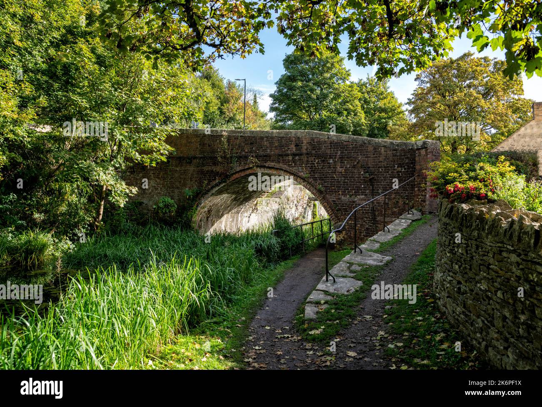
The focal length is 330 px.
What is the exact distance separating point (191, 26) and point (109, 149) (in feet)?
24.5

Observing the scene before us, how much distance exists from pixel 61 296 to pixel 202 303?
78.9 inches

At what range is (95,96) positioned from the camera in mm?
9364

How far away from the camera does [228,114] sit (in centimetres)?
3079

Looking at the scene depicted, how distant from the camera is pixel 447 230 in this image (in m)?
4.60

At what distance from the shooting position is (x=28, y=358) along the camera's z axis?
109 inches

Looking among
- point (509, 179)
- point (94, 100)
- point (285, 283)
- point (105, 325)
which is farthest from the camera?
point (94, 100)

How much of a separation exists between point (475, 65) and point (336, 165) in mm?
11950

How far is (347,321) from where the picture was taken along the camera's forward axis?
472 centimetres

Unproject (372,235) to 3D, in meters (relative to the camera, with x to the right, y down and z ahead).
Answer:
(3.40, 1.07, 10.92)

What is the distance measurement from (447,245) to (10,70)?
12531mm

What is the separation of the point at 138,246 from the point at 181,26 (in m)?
6.87

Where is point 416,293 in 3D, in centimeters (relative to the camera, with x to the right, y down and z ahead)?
(230, 142, 514)

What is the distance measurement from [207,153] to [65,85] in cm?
543

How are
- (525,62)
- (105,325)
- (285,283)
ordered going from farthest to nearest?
(285,283) → (105,325) → (525,62)

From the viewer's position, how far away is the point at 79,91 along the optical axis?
364 inches

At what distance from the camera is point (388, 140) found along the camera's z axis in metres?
10.8

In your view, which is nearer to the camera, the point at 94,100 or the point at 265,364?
the point at 265,364

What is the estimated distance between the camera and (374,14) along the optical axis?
4732 mm

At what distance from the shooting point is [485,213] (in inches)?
138

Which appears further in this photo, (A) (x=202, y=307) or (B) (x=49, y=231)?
(B) (x=49, y=231)

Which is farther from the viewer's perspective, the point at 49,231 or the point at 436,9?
the point at 49,231

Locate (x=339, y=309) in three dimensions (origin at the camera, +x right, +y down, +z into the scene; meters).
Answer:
(1.09, 1.66, 5.13)
